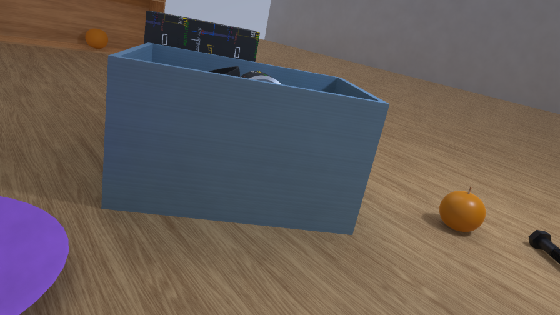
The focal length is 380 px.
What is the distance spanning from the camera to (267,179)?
0.45 metres

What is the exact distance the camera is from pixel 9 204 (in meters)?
0.37

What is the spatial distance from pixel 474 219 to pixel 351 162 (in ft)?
0.70

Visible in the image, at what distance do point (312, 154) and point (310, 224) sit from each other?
3.63 inches

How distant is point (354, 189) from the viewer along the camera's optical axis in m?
0.46

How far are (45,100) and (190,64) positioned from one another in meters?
0.40

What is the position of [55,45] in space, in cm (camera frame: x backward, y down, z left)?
(-142.6, -41.4, 83.4)

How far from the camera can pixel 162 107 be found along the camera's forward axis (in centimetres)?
40.2

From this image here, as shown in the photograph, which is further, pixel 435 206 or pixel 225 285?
pixel 435 206

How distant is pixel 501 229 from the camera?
594mm

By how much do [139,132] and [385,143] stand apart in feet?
2.33

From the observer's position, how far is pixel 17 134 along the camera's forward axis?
0.59 m

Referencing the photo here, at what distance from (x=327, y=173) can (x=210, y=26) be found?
305mm

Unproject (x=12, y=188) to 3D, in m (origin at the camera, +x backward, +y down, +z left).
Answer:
(-0.437, 0.035, 0.304)

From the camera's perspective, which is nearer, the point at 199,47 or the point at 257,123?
the point at 257,123

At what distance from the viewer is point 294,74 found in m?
0.60

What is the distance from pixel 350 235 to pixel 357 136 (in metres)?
0.13

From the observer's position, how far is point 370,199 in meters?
0.61

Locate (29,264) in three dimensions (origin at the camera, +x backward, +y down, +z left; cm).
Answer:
(-31.1, 8.6, 20.2)

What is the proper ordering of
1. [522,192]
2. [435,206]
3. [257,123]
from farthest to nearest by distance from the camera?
[522,192]
[435,206]
[257,123]

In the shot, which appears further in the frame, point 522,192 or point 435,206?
point 522,192

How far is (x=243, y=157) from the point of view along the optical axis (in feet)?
1.42

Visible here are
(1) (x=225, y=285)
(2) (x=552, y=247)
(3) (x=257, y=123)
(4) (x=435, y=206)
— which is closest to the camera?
(1) (x=225, y=285)
